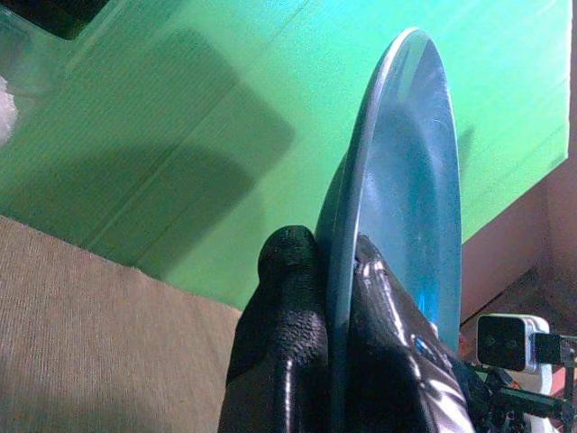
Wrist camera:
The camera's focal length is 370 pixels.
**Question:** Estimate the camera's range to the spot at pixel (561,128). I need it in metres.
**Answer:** 0.527 m.

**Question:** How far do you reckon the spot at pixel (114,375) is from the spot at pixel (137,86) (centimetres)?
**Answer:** 19.0 cm.

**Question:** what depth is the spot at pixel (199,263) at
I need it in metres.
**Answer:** 0.367 m.

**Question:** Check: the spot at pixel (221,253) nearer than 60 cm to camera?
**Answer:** Yep.

